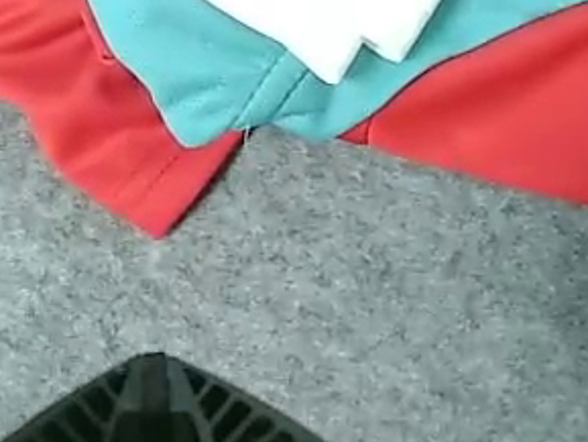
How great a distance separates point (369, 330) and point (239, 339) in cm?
3.6

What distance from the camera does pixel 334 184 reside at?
245mm

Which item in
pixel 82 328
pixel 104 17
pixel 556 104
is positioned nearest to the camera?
pixel 104 17

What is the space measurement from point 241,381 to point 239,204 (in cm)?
4.9

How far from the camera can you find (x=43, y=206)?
261 mm

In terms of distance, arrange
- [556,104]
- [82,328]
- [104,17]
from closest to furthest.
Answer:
1. [104,17]
2. [556,104]
3. [82,328]

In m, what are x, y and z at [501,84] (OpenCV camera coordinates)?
(0.051, -0.034, 0.231)

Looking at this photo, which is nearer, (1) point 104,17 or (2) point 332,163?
(1) point 104,17

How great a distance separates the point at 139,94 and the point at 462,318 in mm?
104

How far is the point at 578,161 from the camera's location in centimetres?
23.1

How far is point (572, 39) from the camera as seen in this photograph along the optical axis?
229 millimetres

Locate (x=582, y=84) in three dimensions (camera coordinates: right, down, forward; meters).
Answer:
(0.070, -0.033, 0.229)

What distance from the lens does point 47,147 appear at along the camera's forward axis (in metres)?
0.249

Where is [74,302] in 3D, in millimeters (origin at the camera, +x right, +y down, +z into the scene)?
(-63, 24, 261)

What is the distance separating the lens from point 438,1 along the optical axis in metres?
0.218

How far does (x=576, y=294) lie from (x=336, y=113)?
0.246ft

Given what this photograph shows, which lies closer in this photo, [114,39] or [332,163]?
[114,39]

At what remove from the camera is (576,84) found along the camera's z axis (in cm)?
23.0

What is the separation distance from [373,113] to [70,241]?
0.096m

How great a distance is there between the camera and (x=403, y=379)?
243 mm

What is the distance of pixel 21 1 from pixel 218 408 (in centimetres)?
16.7

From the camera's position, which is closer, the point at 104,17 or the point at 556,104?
the point at 104,17

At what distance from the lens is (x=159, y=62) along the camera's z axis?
208mm
